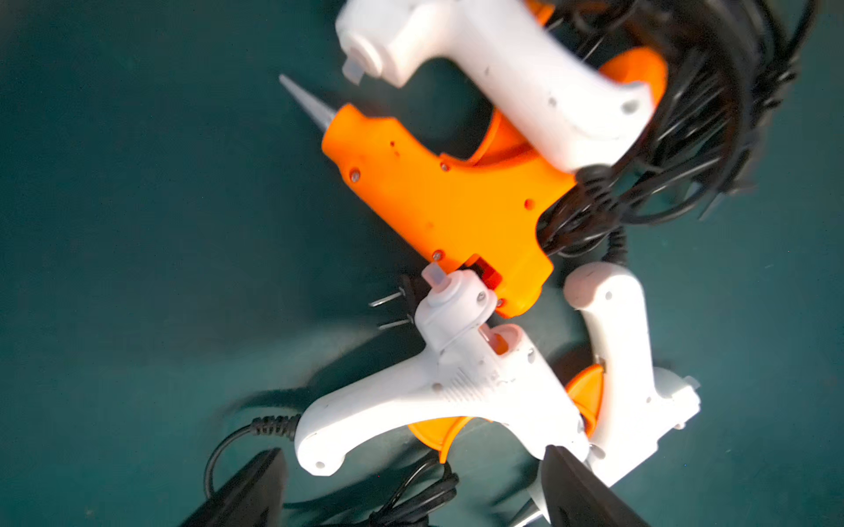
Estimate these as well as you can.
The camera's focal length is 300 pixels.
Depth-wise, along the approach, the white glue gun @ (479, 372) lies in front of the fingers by 2.5 cm.
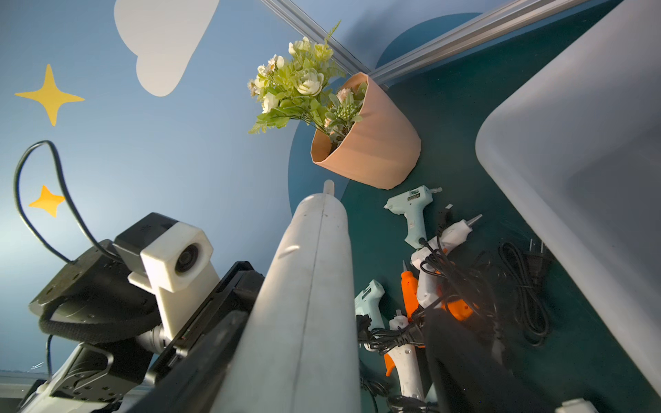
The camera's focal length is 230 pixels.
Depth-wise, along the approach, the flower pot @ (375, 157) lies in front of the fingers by 35.3 cm.
